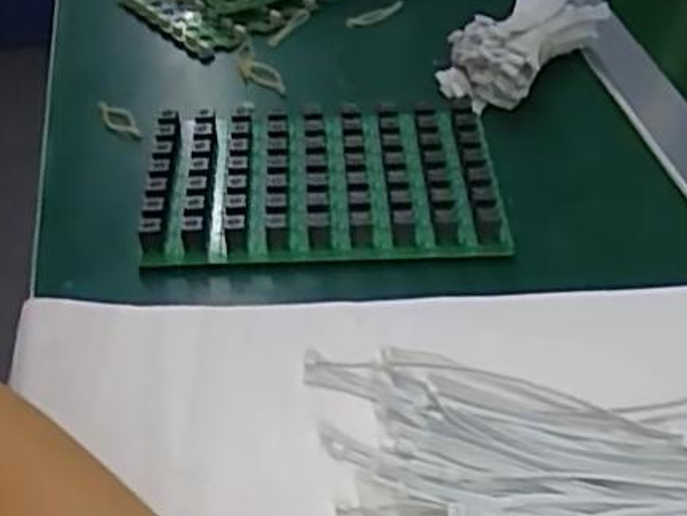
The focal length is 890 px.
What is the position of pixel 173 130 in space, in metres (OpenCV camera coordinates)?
(-0.098, -0.073, 0.506)

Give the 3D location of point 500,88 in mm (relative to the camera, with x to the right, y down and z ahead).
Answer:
(93, -100, 537)

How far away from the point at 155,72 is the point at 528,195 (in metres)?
0.259

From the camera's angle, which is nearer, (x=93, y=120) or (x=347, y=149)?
(x=347, y=149)

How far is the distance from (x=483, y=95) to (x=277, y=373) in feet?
0.774

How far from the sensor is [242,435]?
1.259ft

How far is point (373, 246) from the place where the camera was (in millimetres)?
455

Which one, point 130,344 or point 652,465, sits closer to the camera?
point 652,465

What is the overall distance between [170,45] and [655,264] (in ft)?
1.156

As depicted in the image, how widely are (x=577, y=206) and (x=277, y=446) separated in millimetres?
214

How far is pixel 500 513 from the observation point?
34.0cm

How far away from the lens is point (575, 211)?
48.1cm

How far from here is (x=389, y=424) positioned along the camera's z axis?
381 millimetres

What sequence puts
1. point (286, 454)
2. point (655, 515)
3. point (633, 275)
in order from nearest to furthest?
point (655, 515) → point (286, 454) → point (633, 275)

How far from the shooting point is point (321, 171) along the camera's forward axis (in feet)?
1.571

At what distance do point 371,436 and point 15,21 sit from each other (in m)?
1.569

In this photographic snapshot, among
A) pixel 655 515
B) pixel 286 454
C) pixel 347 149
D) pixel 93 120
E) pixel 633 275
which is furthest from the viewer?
pixel 93 120

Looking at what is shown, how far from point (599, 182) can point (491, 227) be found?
0.083 metres

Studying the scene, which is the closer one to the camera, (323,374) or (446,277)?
(323,374)

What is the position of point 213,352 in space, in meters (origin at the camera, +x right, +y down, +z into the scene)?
(-0.061, 0.044, 0.413)

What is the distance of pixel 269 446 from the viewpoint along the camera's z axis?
1.245ft

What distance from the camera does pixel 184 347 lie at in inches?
16.32

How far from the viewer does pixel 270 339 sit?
1.371 feet
